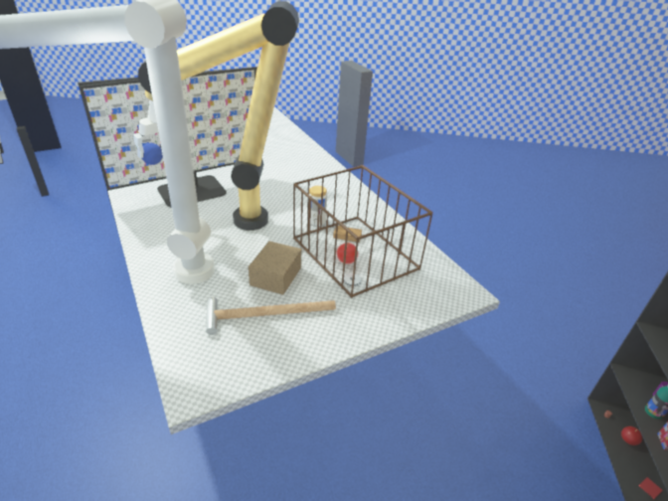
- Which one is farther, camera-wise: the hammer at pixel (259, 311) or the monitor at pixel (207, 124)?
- the monitor
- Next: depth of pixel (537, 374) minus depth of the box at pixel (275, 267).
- 0.81m
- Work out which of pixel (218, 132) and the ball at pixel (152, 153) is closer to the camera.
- the ball at pixel (152, 153)
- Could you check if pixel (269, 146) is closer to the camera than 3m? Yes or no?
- yes
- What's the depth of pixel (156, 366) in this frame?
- 1.03m
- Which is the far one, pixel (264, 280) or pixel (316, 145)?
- pixel (316, 145)
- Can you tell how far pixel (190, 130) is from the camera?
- 1.54m
